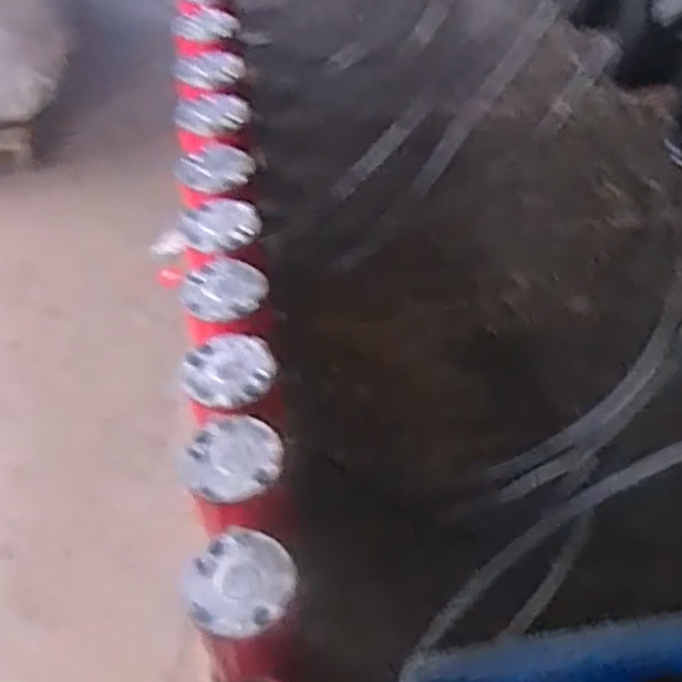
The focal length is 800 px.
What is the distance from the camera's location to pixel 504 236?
1.082 metres

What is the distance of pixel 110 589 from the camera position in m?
1.591

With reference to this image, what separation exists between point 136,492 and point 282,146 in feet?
2.885

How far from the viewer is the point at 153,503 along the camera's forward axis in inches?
67.01

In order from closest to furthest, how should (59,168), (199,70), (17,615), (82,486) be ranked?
(199,70) → (17,615) → (82,486) → (59,168)

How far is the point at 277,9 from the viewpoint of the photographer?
151.4 cm

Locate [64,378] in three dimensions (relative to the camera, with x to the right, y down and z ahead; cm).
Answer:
(-67.5, 9.1, 195.4)

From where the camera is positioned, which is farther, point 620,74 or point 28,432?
point 28,432

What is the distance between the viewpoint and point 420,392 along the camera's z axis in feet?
2.959

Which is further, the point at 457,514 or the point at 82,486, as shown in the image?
the point at 82,486

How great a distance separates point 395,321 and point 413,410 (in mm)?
116

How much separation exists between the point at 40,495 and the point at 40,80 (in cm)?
126.4

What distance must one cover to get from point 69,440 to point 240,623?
1405mm

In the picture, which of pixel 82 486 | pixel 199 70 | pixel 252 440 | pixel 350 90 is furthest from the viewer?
pixel 82 486

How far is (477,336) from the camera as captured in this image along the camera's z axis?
3.247 ft

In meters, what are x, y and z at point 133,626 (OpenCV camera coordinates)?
(-0.398, 0.547, 1.534)

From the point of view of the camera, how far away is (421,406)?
2.920 ft

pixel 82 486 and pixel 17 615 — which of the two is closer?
pixel 17 615

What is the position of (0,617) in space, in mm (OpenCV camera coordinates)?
(-671, 545, 1571)

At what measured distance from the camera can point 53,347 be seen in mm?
2040

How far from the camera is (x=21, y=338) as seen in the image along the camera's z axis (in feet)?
6.803

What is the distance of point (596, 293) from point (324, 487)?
487mm

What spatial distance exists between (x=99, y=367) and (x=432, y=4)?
1257 millimetres
